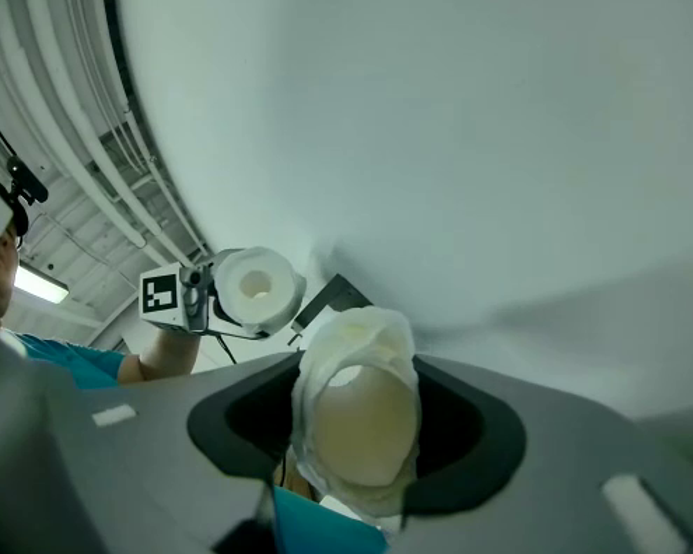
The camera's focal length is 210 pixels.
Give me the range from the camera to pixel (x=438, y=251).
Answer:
It's 16.5 cm away.
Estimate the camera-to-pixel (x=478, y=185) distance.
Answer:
That's 10.7 cm.
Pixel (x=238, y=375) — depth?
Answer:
The camera is 8.2 cm from pixel (x=238, y=375).
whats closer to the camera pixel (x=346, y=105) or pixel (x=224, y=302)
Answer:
Pixel (x=346, y=105) is closer to the camera.
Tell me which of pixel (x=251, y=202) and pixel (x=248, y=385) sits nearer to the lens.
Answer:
Pixel (x=248, y=385) is the nearer one.
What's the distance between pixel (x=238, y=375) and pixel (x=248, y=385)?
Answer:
Estimated: 0.9 cm.
